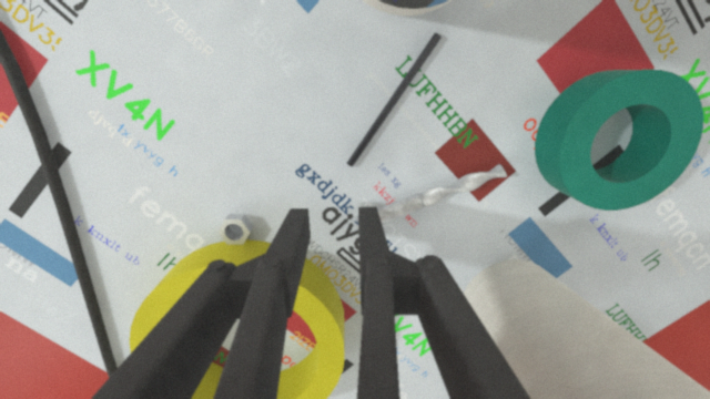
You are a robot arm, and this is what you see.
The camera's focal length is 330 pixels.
Compute the norm of the vector from point [691, 22] to point [351, 259]. (in centimetres) Roughly is fine. Tell me briefly.
Best guess: 18 cm.
Distance of the cup at [568, 340] from the lens? (in centimetres) Roughly is fine. Tell me briefly.
12 cm or so.
Checking: how far is point [653, 121] from my camera right now? (in centimetres) Roughly is fine. Answer in a sentence.
Its depth is about 14 cm.
how far the nut at [230, 234] from the cup at [568, 340]
(in centimetres) Roughly is fine. Tell me briefly.
Just about 14 cm.
How far off is the nut at [230, 234] from whoever took this picture? (in centimetres) Roughly is fine. Answer in a sentence.
It's 16 cm away.
